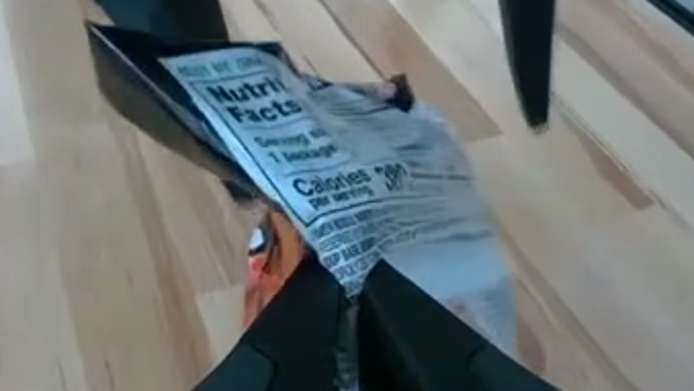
Q: Which is the more distant of the spot at pixel (166, 29) and the spot at pixel (606, 332)?
A: spot at pixel (606, 332)
Q: Give me the range from the camera to the spot at pixel (455, 25). [mm] A rough figure will do. Just the number.
A: 404
Q: I want the one farther from the camera, the spot at pixel (80, 287) or the spot at pixel (590, 224).
A: spot at pixel (590, 224)
Q: In this picture, how far from the camera is the spot at pixel (279, 199) in mm? A rough figure will do. Just the number.
A: 98
Q: Tell me if the spot at pixel (84, 121) is nearer to the camera than 430 mm. (Y/N)
A: Y
Q: How far apart, point to point, are the spot at pixel (84, 121) and the spot at pixel (166, 29) in mm? A rough figure will do. Just the number.
A: 167
Q: Any idea how far the spot at pixel (606, 332) is from the spot at pixel (279, 199) in mm? A rough figure will do. Just the number.
A: 213
